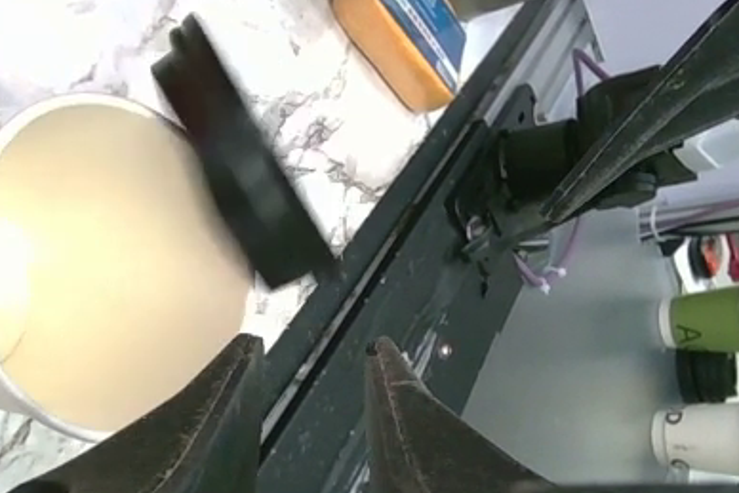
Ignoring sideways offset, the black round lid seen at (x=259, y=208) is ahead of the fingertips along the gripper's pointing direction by 63 mm.
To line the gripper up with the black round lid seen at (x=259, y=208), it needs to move 17 mm to the left.
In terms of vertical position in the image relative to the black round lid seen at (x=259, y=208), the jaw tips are further down.
